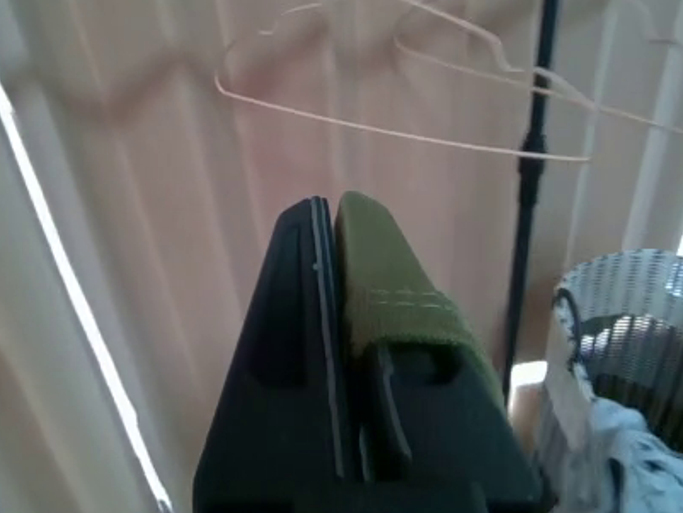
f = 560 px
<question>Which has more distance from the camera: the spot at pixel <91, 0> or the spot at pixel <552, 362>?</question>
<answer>The spot at pixel <552, 362> is deeper.</answer>
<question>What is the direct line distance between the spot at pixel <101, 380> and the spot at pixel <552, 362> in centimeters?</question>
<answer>~68.5 centimetres</answer>
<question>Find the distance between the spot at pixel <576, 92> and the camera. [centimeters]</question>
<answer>Estimated at 92.6 centimetres.</answer>
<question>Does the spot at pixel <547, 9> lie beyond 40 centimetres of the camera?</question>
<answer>yes</answer>
